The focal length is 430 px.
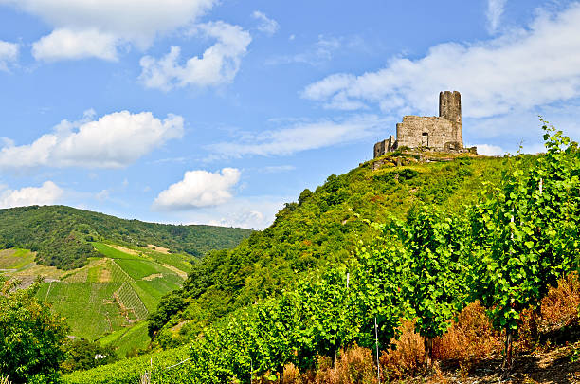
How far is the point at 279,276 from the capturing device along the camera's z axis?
149 ft

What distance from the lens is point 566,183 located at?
836 centimetres

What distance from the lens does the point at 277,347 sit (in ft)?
55.7

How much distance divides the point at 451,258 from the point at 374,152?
2654 inches

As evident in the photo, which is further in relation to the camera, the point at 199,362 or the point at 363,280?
the point at 199,362

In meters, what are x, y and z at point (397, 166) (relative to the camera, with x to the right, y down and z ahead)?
(15.36, -3.65, 61.72)

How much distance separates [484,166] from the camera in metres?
55.6

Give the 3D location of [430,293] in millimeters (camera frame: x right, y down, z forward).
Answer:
(3592, 2588, 11031)

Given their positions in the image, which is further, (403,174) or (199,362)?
(403,174)

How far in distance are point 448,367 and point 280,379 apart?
8865 mm

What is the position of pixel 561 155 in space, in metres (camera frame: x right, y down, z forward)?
(5.76, -0.78, 9.17)

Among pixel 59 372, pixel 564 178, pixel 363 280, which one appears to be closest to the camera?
pixel 564 178

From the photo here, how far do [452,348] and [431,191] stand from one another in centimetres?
4102

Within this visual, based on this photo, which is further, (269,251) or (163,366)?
(269,251)

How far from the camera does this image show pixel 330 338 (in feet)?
49.5

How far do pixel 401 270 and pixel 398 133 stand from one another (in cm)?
5671

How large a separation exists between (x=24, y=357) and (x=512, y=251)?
32.0 metres

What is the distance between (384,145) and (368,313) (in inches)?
2498

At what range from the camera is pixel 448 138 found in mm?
66875

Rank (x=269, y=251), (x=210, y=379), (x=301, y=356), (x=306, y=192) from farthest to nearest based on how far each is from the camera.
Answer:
(x=306, y=192) > (x=269, y=251) > (x=210, y=379) > (x=301, y=356)

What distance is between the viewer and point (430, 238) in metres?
11.3

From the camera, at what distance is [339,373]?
46.2ft

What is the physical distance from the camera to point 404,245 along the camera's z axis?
11.7m
